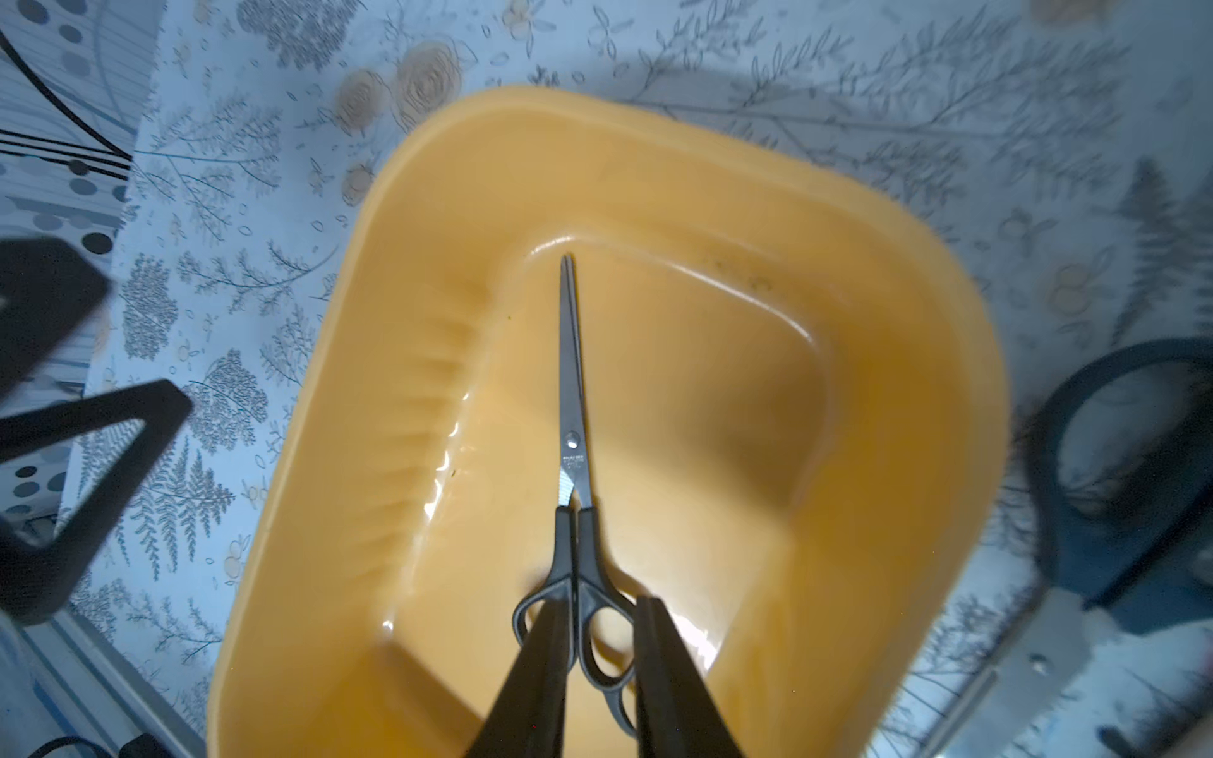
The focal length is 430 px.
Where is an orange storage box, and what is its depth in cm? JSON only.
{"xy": [793, 364], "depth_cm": 14.3}
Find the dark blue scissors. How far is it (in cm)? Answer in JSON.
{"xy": [575, 582], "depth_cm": 16.0}
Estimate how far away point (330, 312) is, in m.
0.127
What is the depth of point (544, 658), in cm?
7.4
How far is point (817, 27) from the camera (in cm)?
14.4
